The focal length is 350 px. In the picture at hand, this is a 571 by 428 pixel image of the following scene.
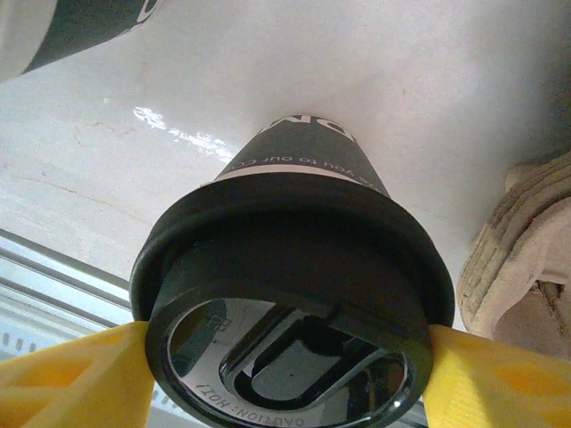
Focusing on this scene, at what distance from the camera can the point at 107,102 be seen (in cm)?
18.0

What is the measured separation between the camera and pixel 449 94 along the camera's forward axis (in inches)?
6.51

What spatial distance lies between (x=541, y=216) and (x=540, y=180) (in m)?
0.018

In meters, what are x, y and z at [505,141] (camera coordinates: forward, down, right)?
(0.174, -0.036, 0.111)

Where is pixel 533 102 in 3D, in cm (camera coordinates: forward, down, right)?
(16.4, -5.3, 11.8)

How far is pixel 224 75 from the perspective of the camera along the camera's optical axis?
169 millimetres

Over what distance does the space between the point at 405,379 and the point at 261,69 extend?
0.143 meters

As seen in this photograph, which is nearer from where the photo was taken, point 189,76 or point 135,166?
point 189,76

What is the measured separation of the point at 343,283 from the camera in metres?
0.067

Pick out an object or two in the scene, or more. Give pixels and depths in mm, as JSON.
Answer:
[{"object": "lidded dark cup", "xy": [285, 268], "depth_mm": 66}]

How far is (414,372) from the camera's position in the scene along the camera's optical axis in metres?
0.078

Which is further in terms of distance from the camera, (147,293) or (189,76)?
(189,76)

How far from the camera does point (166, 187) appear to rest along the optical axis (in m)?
0.204

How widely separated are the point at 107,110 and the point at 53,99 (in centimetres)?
2.9

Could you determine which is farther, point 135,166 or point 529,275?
point 135,166

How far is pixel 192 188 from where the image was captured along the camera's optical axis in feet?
0.665

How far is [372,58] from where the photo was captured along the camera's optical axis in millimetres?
160

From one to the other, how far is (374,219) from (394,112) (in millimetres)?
114
